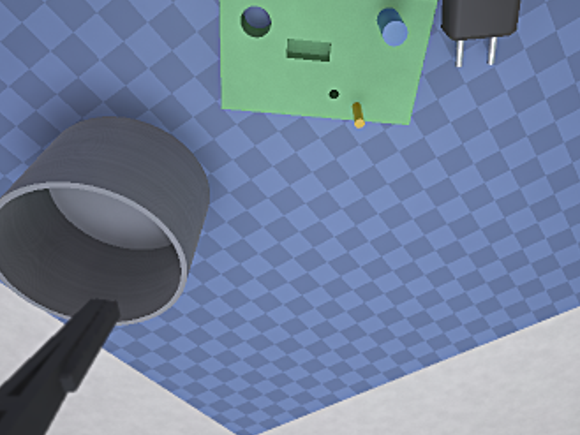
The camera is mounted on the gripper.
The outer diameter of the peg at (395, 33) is 13 millimeters.
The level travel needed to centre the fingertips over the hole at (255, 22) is 45 millimeters.
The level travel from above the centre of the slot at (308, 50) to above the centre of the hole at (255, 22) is 33 millimeters.
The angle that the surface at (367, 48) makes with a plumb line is 90°.
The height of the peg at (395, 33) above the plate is 27 millimeters.
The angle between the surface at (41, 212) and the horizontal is 90°.
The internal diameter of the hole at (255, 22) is 17 millimeters.
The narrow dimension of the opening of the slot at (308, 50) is 11 millimeters.
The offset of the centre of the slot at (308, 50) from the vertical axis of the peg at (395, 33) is 47 millimeters.
